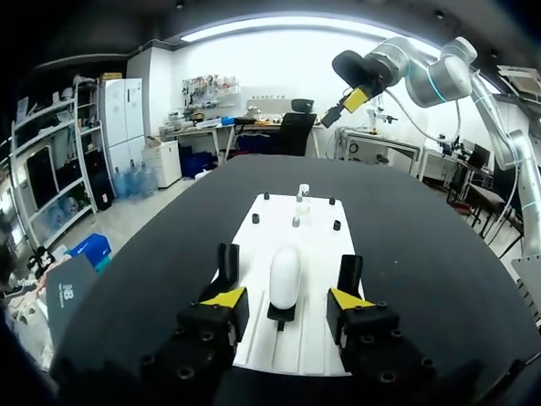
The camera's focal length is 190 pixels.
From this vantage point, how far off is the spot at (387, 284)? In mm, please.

It's 178 millimetres away.

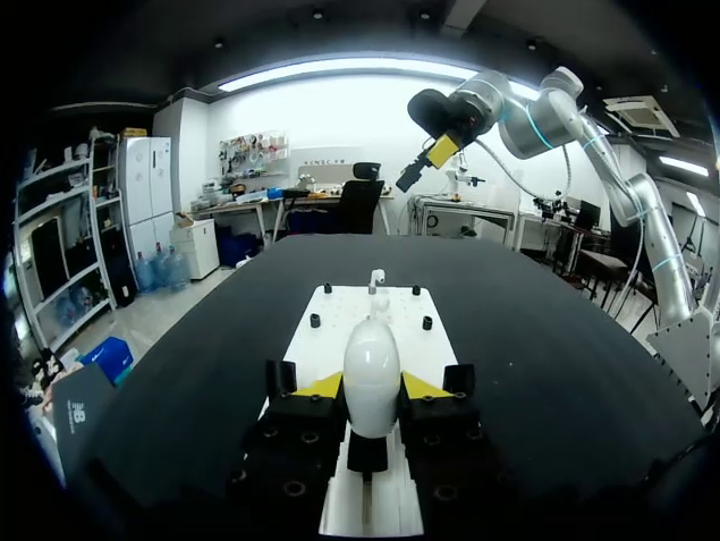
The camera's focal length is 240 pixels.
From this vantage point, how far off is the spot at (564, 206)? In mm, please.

It's 2275 millimetres away.

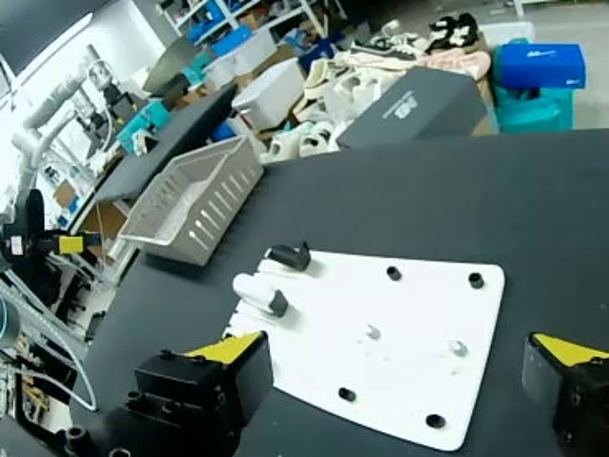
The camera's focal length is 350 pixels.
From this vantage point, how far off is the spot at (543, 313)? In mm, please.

It's 215 millimetres away.

